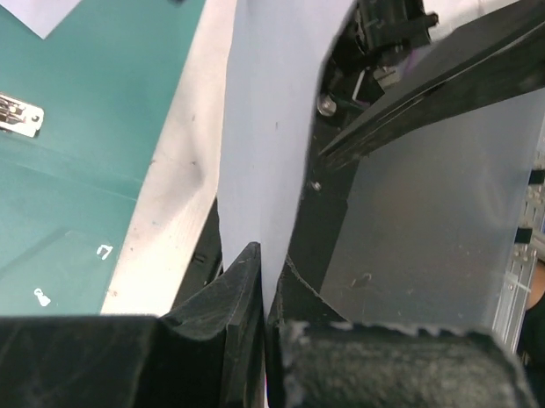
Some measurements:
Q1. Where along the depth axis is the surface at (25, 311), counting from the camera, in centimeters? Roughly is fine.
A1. Close to 35 centimeters.

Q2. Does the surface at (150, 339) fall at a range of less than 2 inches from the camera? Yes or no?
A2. Yes.

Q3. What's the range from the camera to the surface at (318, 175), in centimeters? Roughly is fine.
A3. I'd estimate 49 centimeters.

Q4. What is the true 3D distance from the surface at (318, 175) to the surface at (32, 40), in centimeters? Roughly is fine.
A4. Roughly 33 centimeters in a straight line.

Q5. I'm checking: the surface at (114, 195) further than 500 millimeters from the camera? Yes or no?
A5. No.

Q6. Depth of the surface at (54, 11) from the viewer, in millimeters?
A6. Somewhere near 363 millimeters.

